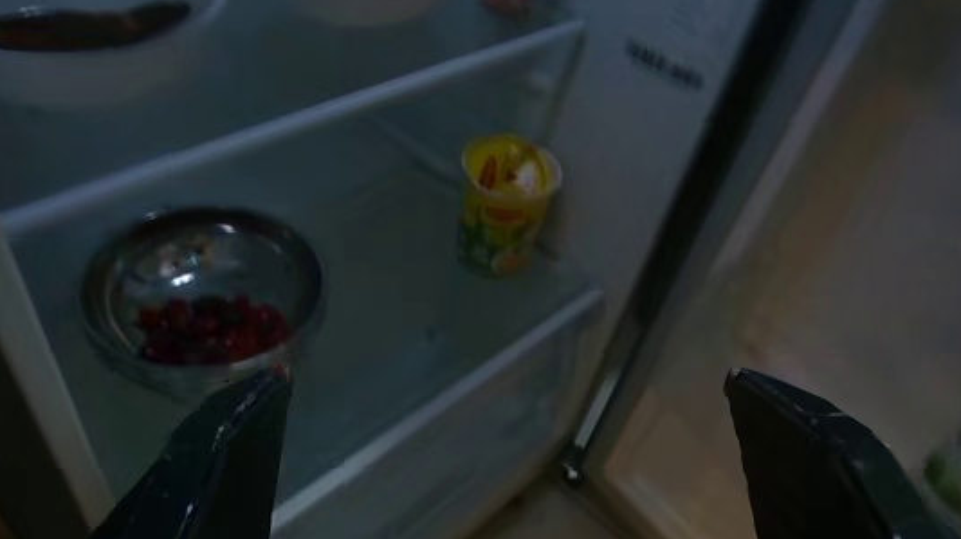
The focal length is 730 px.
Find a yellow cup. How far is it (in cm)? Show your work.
Position in the image: (505, 202)
Opposite edges: (470, 262), (524, 141)
Size in pixels = √((524 − 470)² + (262 − 141)²) = 133 px
Real size ≈ 11.3 cm
Depth = focal length × real size ÷ size in pixels = 730 × 11.3 ÷ 133 = 62.0 cm
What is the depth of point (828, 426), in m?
0.085
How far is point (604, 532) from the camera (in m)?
0.839
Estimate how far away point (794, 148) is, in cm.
49.4
